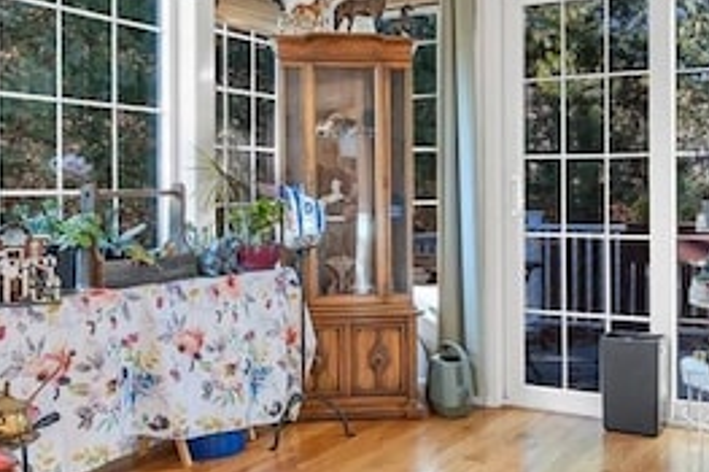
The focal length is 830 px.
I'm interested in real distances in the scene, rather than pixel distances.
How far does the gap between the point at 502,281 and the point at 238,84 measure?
1775 mm

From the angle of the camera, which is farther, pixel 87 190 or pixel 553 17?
pixel 553 17

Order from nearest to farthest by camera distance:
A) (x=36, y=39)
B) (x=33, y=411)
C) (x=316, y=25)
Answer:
(x=33, y=411), (x=36, y=39), (x=316, y=25)

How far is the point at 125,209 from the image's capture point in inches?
155

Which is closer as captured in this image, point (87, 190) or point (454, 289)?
point (87, 190)

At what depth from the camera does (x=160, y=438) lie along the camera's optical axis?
3.44m

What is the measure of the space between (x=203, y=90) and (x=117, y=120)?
47cm

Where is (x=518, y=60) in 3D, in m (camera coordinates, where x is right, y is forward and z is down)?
(0.90, 4.39, -0.95)

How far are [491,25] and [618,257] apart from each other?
4.62ft

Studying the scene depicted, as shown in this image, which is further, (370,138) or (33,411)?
(370,138)

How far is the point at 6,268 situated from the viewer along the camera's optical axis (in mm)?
2959

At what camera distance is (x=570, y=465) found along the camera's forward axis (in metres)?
3.51

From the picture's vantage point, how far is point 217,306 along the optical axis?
358 cm

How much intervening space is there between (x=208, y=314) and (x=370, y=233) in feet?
3.64

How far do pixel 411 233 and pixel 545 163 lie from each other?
0.81 meters

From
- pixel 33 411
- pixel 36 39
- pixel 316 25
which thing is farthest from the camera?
pixel 316 25

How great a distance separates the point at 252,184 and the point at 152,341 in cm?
143

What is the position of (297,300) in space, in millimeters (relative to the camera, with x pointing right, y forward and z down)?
(-254, 3982, 298)

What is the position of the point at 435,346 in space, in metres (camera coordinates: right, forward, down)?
(0.46, 4.60, 0.60)

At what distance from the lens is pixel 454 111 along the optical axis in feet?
14.4

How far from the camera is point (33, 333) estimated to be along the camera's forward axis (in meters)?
2.89

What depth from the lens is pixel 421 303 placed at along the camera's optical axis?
4664mm

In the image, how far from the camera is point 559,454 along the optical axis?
3658mm
